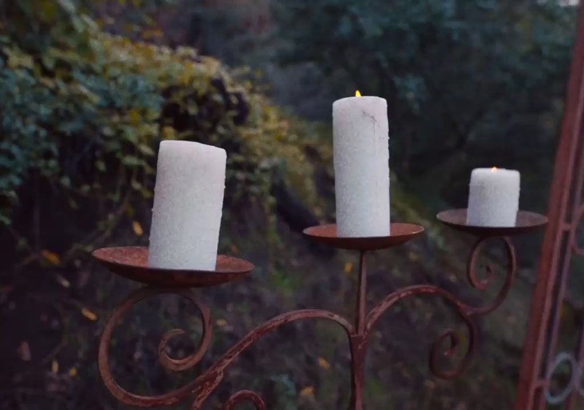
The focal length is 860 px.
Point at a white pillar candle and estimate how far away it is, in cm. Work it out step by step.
Pixel: (361, 167)
Opposite edges: (359, 97), (363, 236)
Size in the image = √((363 − 359)² + (236 − 97)²) = 139 px
Actual size ≈ 17.4 cm
Distance from the camera = focal length × actual size ÷ size in the image = 860 × 17.4 ÷ 139 = 107.7 cm
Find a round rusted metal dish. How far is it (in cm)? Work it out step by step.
Pixel: (170, 278)
Opposite edges: (92, 254), (244, 276)
Size in the image = √((244 − 92)² + (276 − 254)²) = 154 px
Actual size ≈ 17.0 cm
Distance from the camera = focal length × actual size ÷ size in the image = 860 × 17.0 ÷ 154 = 94.9 cm
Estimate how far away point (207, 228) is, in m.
0.994
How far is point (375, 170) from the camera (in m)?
1.076
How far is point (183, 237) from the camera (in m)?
0.979
